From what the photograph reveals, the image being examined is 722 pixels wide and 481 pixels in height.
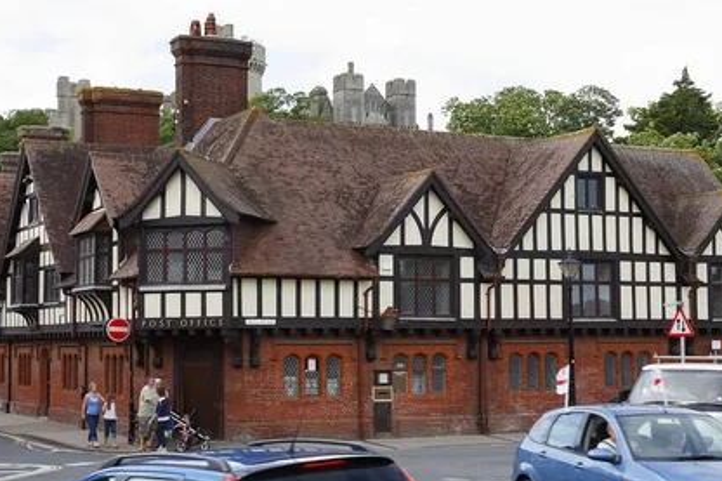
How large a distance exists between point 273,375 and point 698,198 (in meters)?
16.2

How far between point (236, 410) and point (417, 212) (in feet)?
23.9

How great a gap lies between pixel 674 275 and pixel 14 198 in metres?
22.6

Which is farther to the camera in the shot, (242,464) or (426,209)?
(426,209)

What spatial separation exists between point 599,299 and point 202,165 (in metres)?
12.7

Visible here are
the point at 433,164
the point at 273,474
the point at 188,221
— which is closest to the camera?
the point at 273,474

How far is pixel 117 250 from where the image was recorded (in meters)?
33.7

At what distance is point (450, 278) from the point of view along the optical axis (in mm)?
33629

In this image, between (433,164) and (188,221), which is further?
(433,164)

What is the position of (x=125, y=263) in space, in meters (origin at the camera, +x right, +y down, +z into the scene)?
(-6.45, 0.62, 32.97)

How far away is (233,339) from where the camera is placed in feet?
100

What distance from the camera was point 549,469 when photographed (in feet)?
44.5

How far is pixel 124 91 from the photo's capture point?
44064 mm

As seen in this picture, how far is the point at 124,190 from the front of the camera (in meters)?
34.6

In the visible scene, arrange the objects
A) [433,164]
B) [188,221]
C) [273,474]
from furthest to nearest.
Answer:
[433,164]
[188,221]
[273,474]

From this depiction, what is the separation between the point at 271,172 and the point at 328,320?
16.4 ft

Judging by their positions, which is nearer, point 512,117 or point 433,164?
point 433,164

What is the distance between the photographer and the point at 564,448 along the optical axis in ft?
44.3

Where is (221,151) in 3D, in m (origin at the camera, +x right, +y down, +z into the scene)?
(-4.07, -2.58, 35.14)

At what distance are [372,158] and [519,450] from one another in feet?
74.3

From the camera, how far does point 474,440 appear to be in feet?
106

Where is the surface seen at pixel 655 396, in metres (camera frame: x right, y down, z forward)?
(4.75, 2.53, 19.69)

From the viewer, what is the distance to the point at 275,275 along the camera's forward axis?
30.8 m
